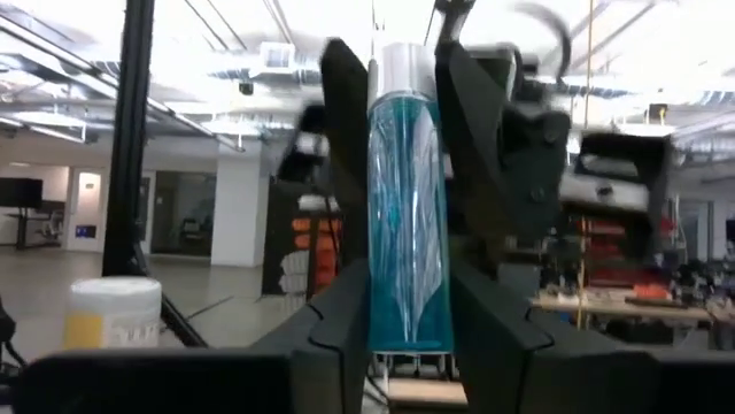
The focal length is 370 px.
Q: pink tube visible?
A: No.
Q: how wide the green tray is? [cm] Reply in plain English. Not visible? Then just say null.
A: null
Q: I'd like to know the width of the teal tube. [cm] Reply in plain English. Not visible? Then just say null.
A: Around 2.0 cm, I'd say.
